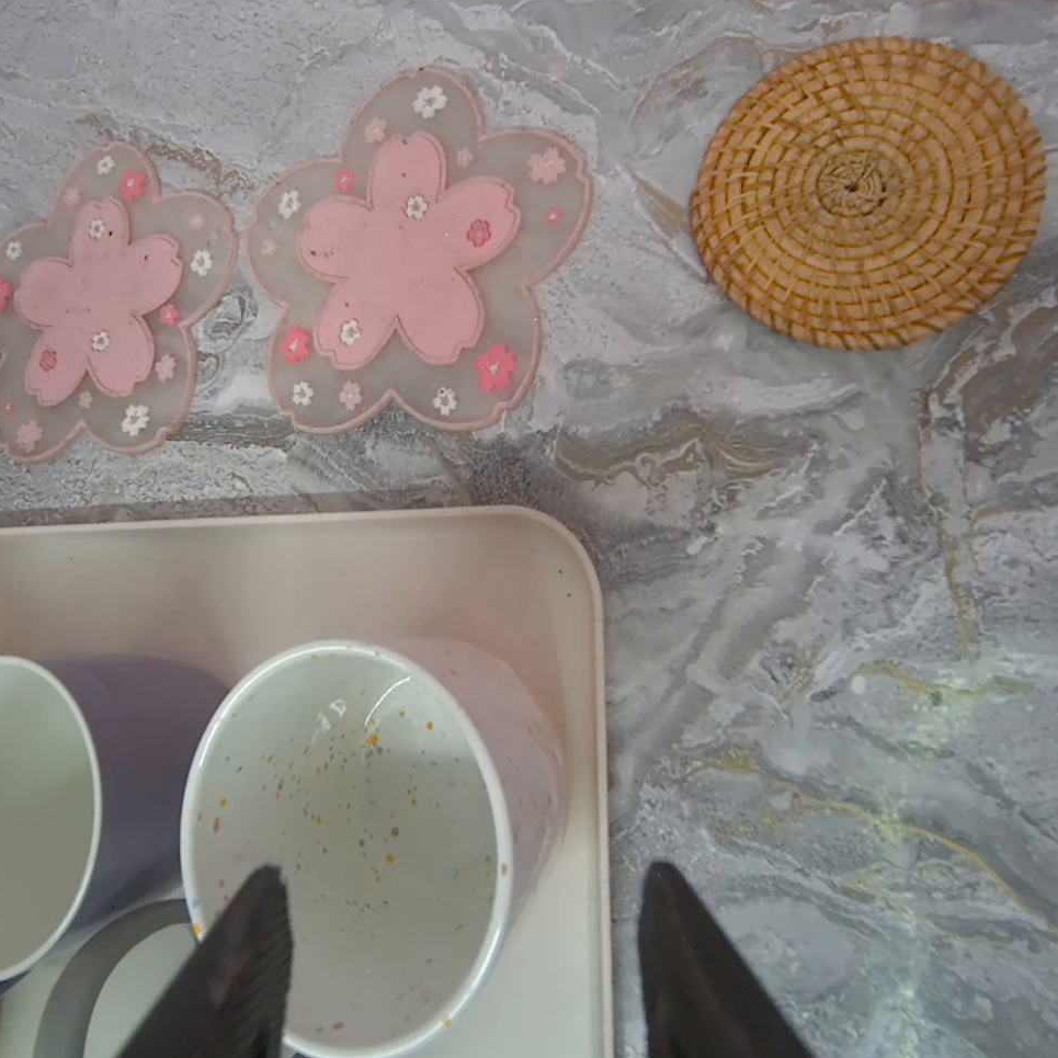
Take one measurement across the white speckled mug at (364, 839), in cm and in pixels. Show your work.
Real size ~ 9.1 cm
Edge pixels: (196, 755), (517, 915)
Size in pixels = sqrt((517 - 196)**2 + (915 - 755)**2) = 359 px
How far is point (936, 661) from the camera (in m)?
0.228
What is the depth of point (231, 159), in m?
0.351
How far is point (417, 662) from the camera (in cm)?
17.9
